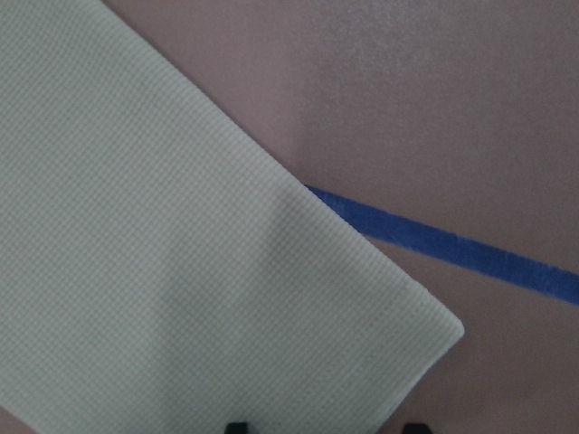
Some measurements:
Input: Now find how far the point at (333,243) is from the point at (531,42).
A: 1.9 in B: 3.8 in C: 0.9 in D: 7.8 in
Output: B
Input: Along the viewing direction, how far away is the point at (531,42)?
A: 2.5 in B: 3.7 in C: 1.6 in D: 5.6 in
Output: D
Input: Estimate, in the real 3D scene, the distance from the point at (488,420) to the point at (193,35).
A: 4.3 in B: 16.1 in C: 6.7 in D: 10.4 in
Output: C
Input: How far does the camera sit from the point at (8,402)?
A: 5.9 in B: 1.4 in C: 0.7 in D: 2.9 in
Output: A
